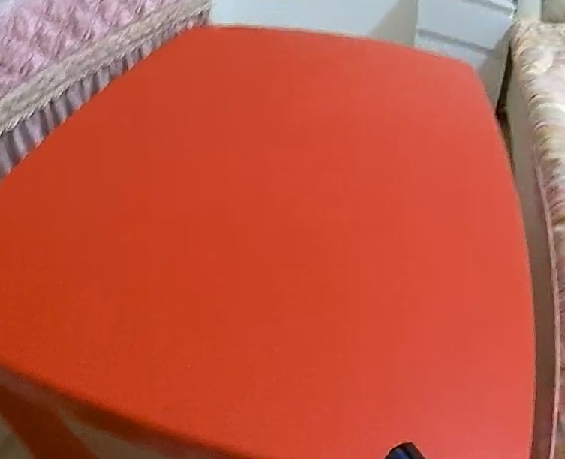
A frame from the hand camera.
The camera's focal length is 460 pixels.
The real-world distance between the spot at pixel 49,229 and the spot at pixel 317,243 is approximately 23.6 cm.
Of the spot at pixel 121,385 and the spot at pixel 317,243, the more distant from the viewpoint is the spot at pixel 317,243.
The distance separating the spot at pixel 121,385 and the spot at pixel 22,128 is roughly 41.7 cm.
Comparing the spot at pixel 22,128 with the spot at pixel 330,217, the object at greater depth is the spot at pixel 22,128.
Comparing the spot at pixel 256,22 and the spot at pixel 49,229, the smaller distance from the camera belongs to the spot at pixel 49,229.
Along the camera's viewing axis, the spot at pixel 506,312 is 32.7 cm out.
